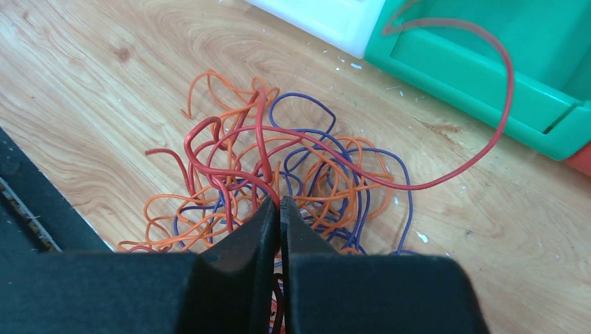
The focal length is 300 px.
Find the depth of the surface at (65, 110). 25.4 cm
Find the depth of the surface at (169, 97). 23.9 cm
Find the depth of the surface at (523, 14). 20.4 cm
